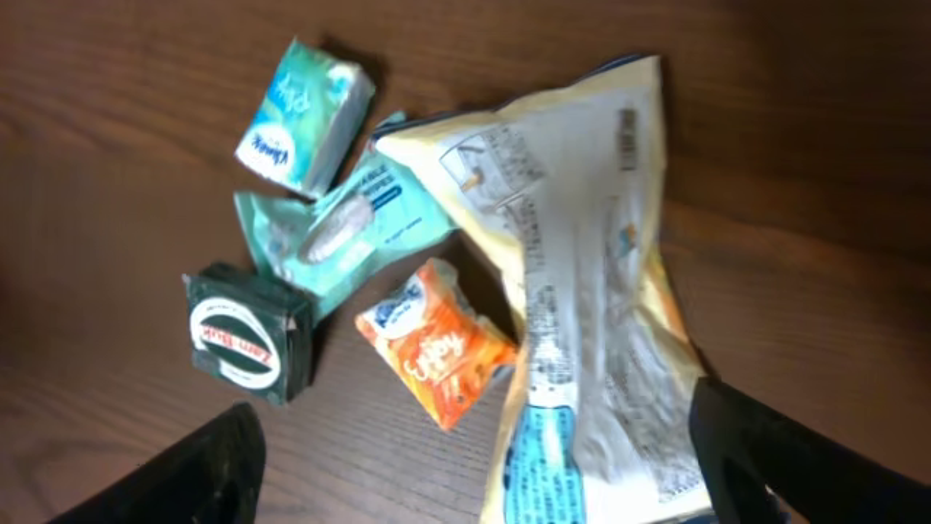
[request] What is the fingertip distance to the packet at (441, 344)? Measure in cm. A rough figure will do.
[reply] 12 centimetres.
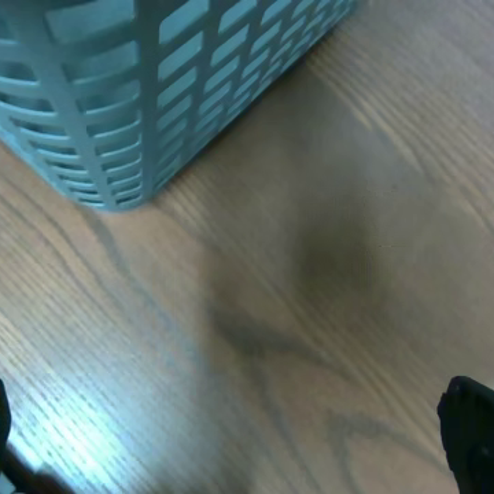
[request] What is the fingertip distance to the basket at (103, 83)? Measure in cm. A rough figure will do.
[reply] 13 centimetres.
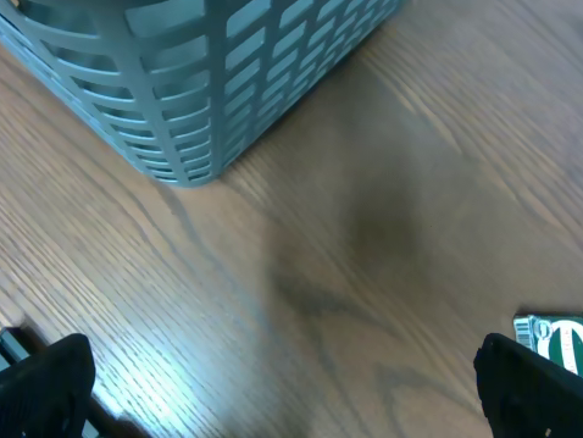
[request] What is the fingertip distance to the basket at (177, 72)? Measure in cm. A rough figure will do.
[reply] 13 centimetres.
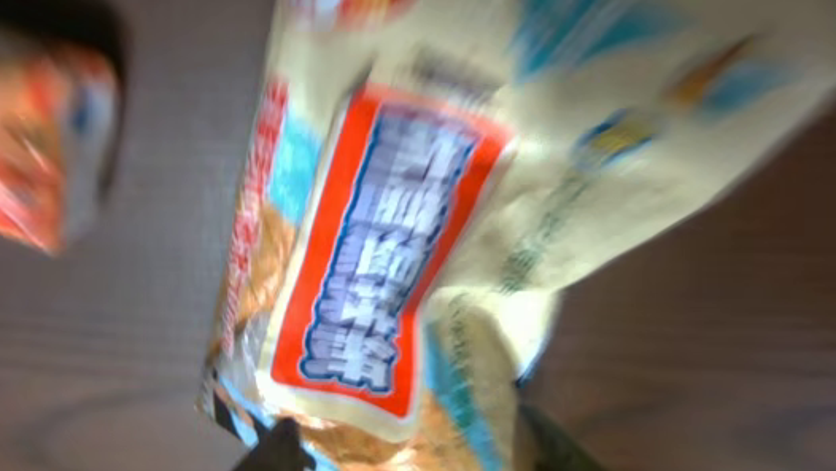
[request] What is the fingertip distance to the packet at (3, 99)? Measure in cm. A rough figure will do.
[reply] 12 centimetres.
